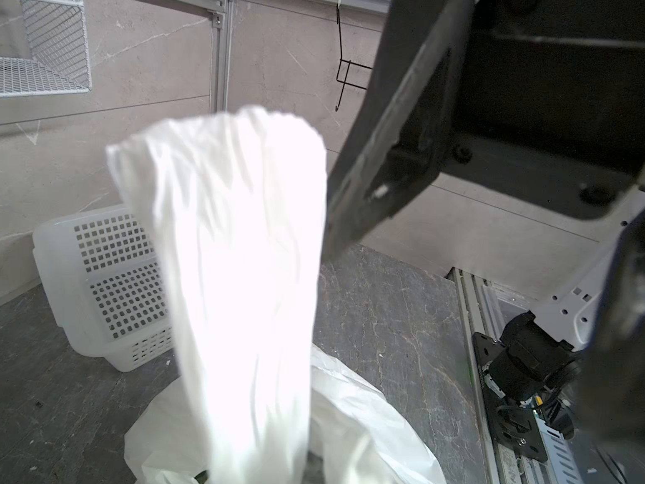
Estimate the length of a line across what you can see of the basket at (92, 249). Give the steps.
Real span: about 24.6 cm
Edge pixels: (80, 213), (132, 369)
Apparent span = sqrt((132 - 80)^2 + (369 - 213)^2) = 164 px
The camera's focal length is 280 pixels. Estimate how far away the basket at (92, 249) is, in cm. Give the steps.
Distance = focal length * real span / apparent span = 280 * 24.6 / 164 = 42.0 cm
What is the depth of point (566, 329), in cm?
36.0
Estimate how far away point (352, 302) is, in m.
0.571
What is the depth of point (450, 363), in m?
0.498
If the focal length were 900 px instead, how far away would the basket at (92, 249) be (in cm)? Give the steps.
Distance = focal length * real span / apparent span = 900 * 24.6 / 164 = 135.0 cm
